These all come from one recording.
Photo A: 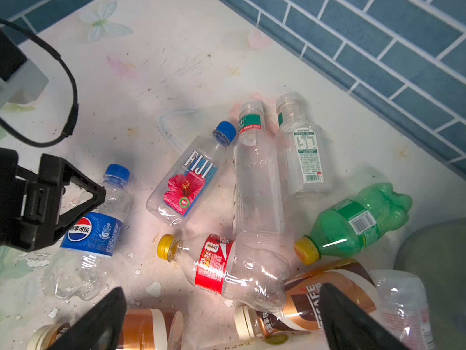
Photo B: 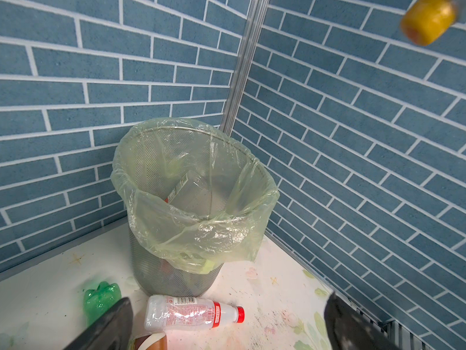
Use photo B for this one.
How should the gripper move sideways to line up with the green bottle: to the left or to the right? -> Left.
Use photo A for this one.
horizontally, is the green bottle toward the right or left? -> Right.
